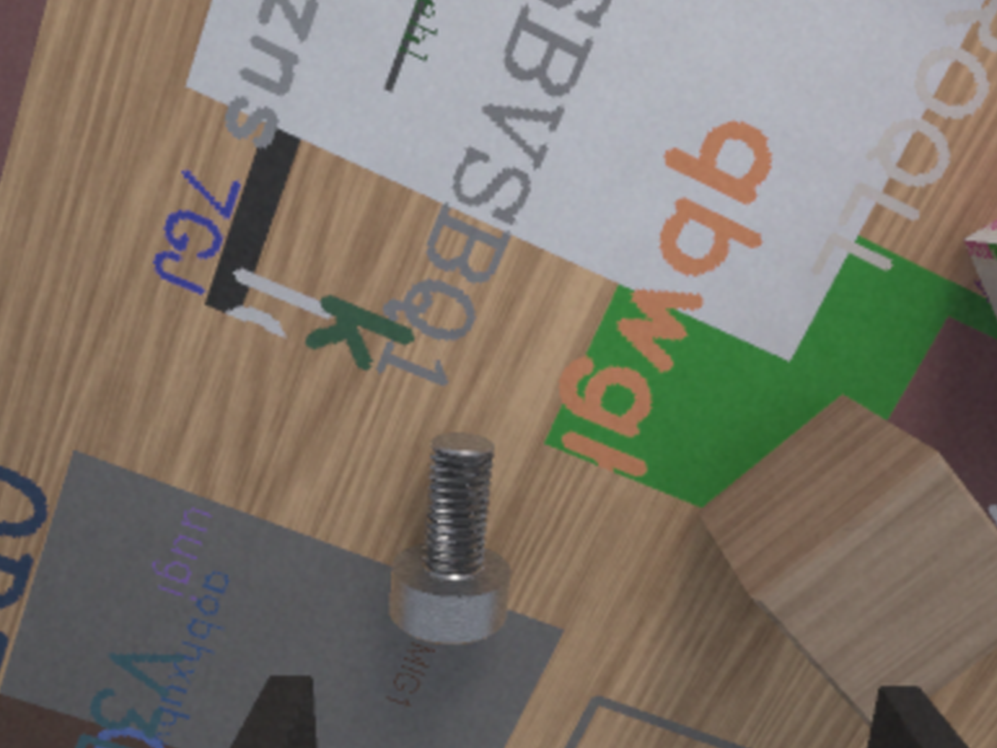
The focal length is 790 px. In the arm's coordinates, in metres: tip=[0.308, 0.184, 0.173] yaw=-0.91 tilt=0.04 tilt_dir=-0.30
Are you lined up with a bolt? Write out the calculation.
Bolt: at (451, 557)
Spot straight below the gripper: (562, 555)
Error right in the picture ~ -0.030 m
Error up in the picture ~ 0.009 m
Picture right, in the arm's axes = (cos(yaw), sin(yaw)) = (cos(-0.91), sin(-0.91)) = (0.614, -0.790)
Picture up, in the arm's axes = (-sin(yaw), cos(yaw)) = (0.790, 0.614)
Move = error right * picture right + error up * picture up = -0.030 * (0.614, -0.790) + 0.009 * (0.790, 0.614) = (-0.011, 0.029) m
Goal = tip + move = (0.308, 0.184) + (-0.011, 0.029) = (0.297, 0.213) m
Length of the move = sqrt((-0.011)**2 + 0.029**2) = 0.031 m
Lined up (within 0.02 m)? 0.031 >= 0.02, so no
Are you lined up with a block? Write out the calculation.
Block: at (873, 557)
Spot straight below the gripper: (562, 555)
Error right in the picture ~ 0.062 m
Error up in the picture ~ 0.024 m
Picture right, in the arm's axes = (cos(yaw), sin(yaw)) = (cos(-0.91), sin(-0.91)) = (0.614, -0.790)
Picture up, in the arm's axes = (-sin(yaw), cos(yaw)) = (0.790, 0.614)
Move = error right * picture right + error up * picture up = 0.062 * (0.614, -0.790) + 0.024 * (0.790, 0.614) = (0.057, -0.034) m
Goal = tip + move = (0.308, 0.184) + (0.057, -0.034) = (0.365, 0.150) m
Length of the move = sqrt(0.057**2 + (-0.034)**2) = 0.066 m
Lined up (within 0.02 m)? 0.066 >= 0.02, so no
